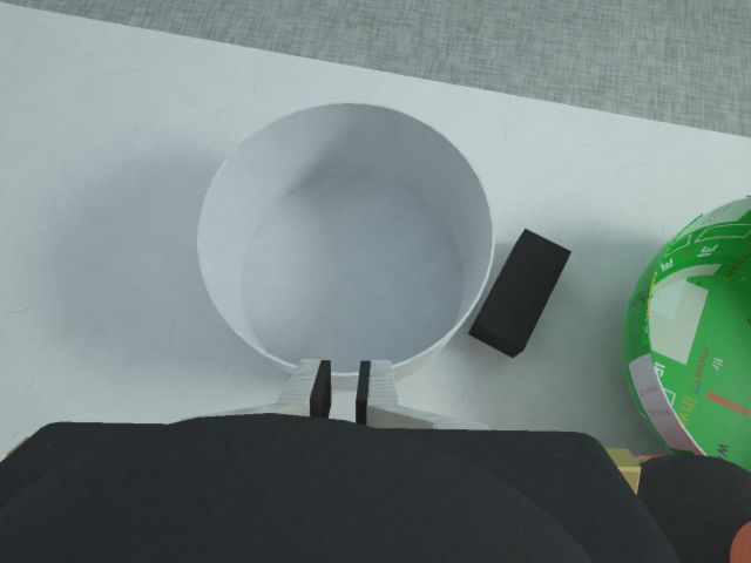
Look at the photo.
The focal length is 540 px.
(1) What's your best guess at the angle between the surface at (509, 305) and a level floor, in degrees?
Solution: About 0 degrees.
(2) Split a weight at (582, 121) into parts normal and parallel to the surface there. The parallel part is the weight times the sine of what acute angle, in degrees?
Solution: About 0 degrees.
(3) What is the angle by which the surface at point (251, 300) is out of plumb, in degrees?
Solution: About 90 degrees.
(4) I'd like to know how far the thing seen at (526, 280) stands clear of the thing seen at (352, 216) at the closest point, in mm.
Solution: About 8 mm.
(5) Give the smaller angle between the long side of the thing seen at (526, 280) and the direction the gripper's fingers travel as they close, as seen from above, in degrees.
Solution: About 62 degrees.
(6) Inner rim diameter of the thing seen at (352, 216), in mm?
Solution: About 145 mm.
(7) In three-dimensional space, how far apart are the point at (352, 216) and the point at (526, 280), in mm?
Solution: About 117 mm.
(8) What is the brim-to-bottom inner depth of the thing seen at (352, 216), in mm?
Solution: About 76 mm.
